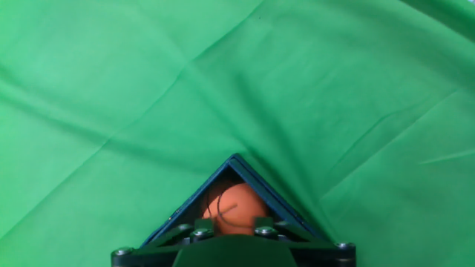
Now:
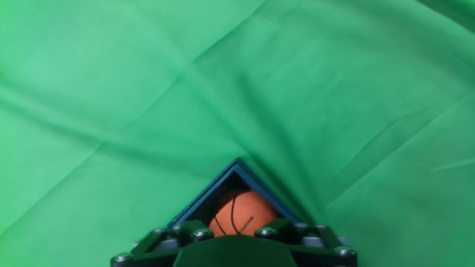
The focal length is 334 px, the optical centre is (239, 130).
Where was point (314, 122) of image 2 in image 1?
[308, 118]
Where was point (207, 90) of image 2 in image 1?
[207, 88]
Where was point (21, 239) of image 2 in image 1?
[30, 232]
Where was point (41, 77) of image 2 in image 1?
[48, 77]
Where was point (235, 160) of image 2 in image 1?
[233, 155]
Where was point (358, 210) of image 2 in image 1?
[350, 201]
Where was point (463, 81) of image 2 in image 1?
[450, 78]
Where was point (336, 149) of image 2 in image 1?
[330, 144]
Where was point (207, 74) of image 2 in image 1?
[207, 73]
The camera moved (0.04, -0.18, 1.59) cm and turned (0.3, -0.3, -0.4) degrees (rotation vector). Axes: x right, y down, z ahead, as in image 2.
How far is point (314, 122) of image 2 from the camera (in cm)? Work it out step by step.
Same point in image 1: (308, 118)
Lens distortion: small
Corrected for the turn = (308, 118) rotated by (-0.3, 0.3, 0.4) degrees = (310, 120)
Disparity in x = 310 - 314 = -4 px, too small to triangulate
Depth by eye ~ 30.9 cm
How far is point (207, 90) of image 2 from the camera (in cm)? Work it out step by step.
Same point in image 1: (207, 88)
Lens distortion: small
Corrected for the turn = (207, 88) rotated by (-0.3, 0.3, 0.4) degrees = (209, 90)
Disparity in x = 209 - 207 = 2 px, too small to triangulate
Depth by eye ~ 31.7 cm
